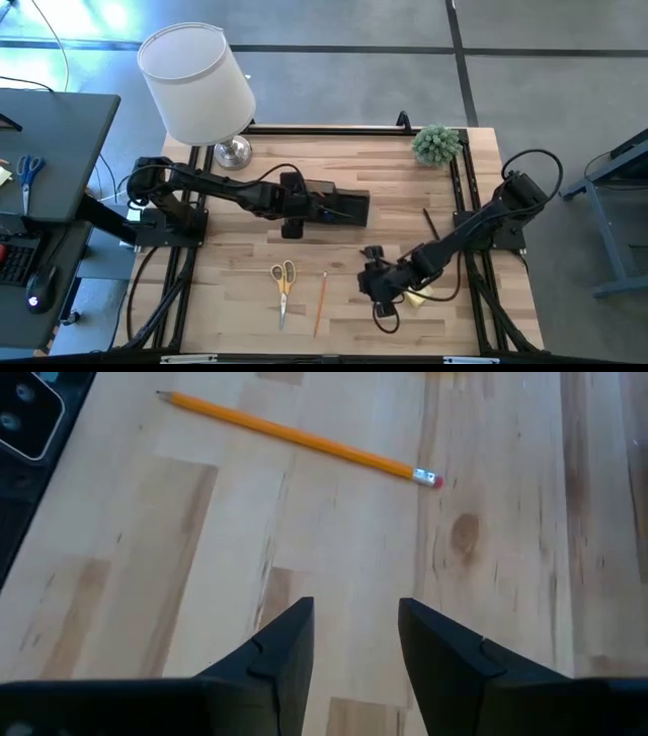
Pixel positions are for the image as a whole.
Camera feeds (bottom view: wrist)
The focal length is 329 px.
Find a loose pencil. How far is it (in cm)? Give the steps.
Position in the image: (299, 436)
Edges: (157, 392), (442, 483)
Size in pixels = sqrt((442 - 157)**2 + (483 - 392)**2) = 299 px
Physical size ~ 19.2 cm
Depth = focal length * physical size / size in pixels = 329 * 19.2 / 299 = 21.1 cm
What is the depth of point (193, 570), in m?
0.182
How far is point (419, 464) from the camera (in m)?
0.209
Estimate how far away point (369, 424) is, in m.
0.214
